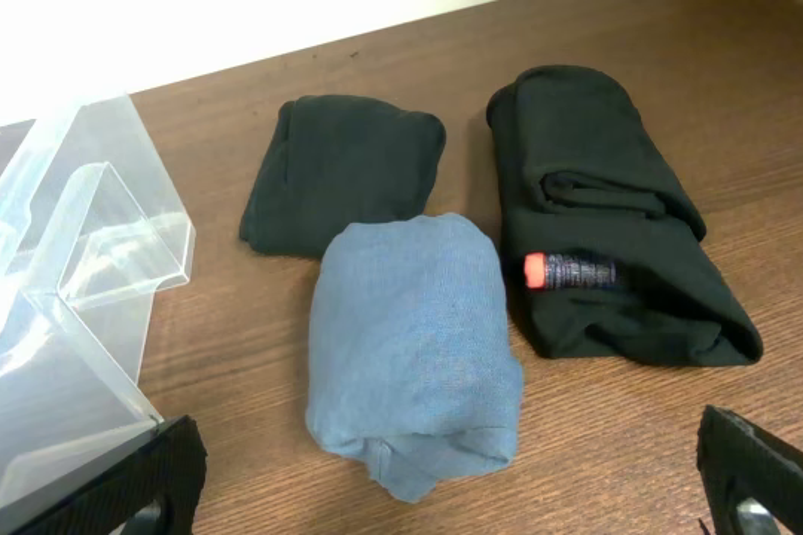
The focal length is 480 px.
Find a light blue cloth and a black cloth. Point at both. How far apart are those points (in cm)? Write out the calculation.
Light blue cloth: pixel (414, 403), depth ≈ 18.2 cm
Black cloth: pixel (592, 195), depth ≈ 25.9 cm
Difference in the image plane ≈ 12.9 cm
Depth difference = 25.9 - 18.2 = 7.7 cm
Distance = √(difference in the image plane² + depth difference²) = √(12.9² + 7.7²) = 15.0 cm
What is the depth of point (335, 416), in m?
0.191
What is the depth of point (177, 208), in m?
0.301
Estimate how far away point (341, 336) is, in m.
0.207
